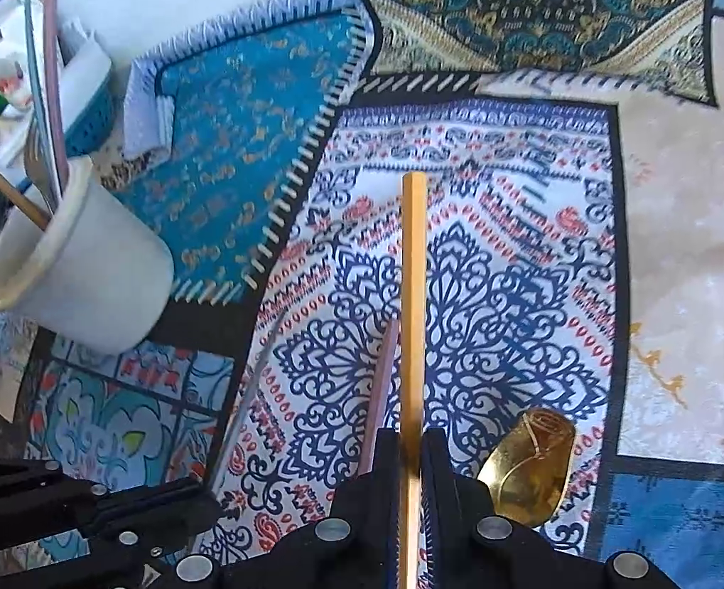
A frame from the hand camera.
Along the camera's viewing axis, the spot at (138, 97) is 33.1 centimetres out.
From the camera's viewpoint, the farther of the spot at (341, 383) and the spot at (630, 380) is the spot at (341, 383).
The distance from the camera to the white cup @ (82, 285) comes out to 19.2 centimetres.
